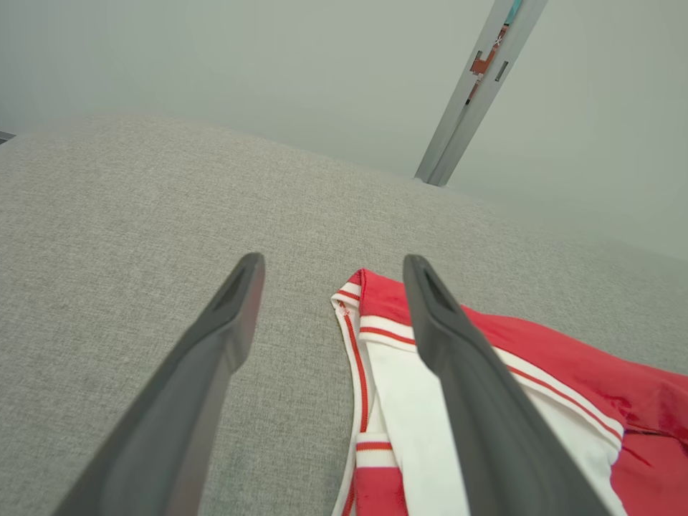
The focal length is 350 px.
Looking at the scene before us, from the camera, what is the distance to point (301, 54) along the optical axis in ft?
2.02

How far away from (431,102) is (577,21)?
259mm

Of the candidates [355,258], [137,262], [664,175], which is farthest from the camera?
[664,175]

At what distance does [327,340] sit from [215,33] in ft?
2.08

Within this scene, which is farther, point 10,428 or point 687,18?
point 687,18

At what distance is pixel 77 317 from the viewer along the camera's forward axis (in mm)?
187

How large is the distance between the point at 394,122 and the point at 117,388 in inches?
25.90

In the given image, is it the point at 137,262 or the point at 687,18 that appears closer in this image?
the point at 137,262

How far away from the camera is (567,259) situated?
393 mm

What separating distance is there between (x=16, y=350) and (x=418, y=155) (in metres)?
0.71

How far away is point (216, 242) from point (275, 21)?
518 mm

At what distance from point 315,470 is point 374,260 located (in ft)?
0.53

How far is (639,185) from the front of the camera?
75.4 cm

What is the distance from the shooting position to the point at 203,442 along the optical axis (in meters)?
0.07

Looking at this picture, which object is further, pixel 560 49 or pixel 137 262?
pixel 560 49

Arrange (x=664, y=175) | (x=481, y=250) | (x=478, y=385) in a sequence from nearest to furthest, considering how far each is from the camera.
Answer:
(x=478, y=385), (x=481, y=250), (x=664, y=175)

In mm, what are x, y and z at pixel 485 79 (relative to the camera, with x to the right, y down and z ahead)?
(259, -326, 633)

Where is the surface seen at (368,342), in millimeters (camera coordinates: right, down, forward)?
(15, 52, 217)

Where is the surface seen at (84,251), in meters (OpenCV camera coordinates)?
(-0.173, -0.004, 0.220)

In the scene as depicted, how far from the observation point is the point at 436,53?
60.7 cm

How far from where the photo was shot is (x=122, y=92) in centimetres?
66.8

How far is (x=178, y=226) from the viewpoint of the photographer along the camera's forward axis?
259mm

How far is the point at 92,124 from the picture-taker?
0.35 m
